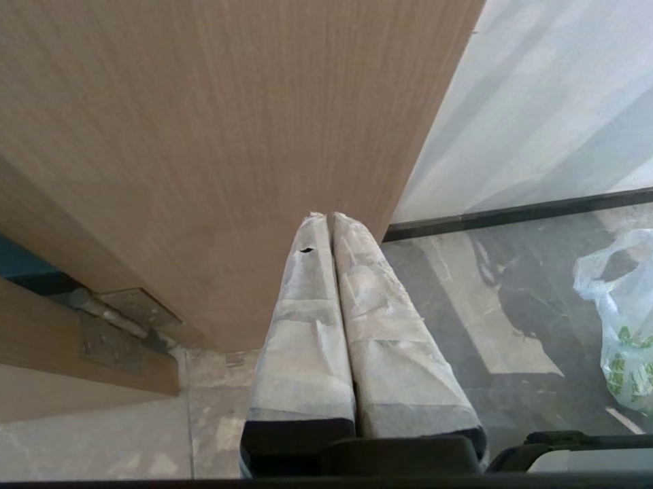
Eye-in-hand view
I'm trying to figure out if the spot at x=34, y=301 or the spot at x=10, y=396 is closer to the camera. Which?
The spot at x=34, y=301, I think.
Now find how far the spot at x=43, y=470 is from the door near x=160, y=135. Report lengths in cm.
It's about 64.4 cm.
How do the door near x=160, y=135 and the spot at x=43, y=470 compare, which is closer to the camera?
The door near x=160, y=135, by the look of it.
I need to know which of the spot at x=231, y=100 and the spot at x=100, y=241 is farther from the camera.
The farther one is the spot at x=100, y=241.
Can you tell how far the spot at x=132, y=230 is from the camera? Report lengths in cm.
25.1 cm, roughly.
What's the distance between the spot at x=10, y=396 and the spot at x=34, y=301? Report lengths in cm.
14.9 cm
Calculate the distance from the spot at x=100, y=241 to the spot at x=231, y=100. Report lengths in cm.
They're about 15.0 cm apart.
